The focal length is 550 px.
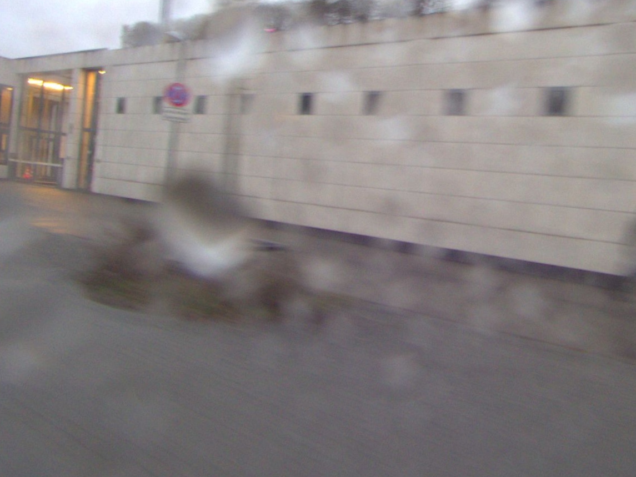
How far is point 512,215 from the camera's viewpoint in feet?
37.5

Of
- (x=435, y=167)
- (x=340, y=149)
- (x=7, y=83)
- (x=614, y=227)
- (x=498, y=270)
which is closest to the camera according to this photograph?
(x=614, y=227)

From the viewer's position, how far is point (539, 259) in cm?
1102

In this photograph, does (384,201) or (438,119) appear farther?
(384,201)

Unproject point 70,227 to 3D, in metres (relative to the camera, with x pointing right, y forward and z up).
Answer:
(-5.09, 12.42, 0.25)

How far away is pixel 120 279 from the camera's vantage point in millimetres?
6971

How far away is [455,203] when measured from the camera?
40.6 ft

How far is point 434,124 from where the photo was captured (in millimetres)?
12796

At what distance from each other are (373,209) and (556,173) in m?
4.80

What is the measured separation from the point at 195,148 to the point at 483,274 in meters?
11.8

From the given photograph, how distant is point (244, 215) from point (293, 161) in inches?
98.2

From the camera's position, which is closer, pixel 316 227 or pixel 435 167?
pixel 435 167

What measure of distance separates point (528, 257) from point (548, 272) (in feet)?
1.76

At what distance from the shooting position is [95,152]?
22980mm

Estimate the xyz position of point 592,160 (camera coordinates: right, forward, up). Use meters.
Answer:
(5.49, 10.27, 1.50)

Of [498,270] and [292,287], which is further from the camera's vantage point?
[498,270]

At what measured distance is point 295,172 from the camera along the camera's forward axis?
1588 cm

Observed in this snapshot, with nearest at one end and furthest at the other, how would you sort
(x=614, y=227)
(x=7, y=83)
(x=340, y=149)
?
(x=614, y=227), (x=340, y=149), (x=7, y=83)

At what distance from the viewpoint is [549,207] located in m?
10.9

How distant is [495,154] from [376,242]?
376cm

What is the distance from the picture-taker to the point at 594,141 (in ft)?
33.7

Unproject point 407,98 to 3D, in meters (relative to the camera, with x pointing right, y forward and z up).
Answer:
(2.22, 13.26, 3.33)

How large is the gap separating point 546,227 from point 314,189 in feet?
21.9
